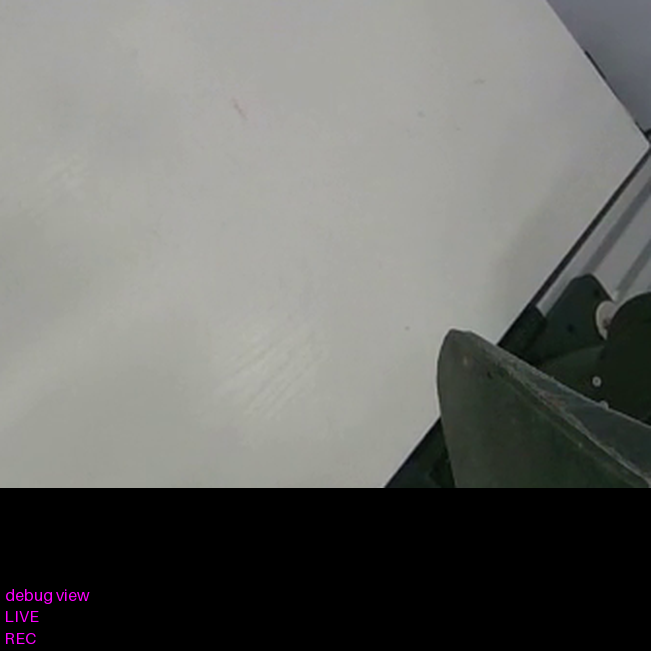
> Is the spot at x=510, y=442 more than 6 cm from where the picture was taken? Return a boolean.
true
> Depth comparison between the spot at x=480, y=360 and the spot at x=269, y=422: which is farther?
the spot at x=269, y=422
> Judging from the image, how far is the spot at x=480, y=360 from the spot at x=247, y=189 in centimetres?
35.3 cm
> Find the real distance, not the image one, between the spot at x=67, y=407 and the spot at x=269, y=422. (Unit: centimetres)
10.8 cm
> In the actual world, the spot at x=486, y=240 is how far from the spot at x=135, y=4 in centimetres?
26.6 cm
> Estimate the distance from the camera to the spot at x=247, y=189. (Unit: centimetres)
47.0 cm
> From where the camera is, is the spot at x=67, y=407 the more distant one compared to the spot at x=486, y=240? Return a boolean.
false
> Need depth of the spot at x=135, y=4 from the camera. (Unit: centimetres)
46.2 cm
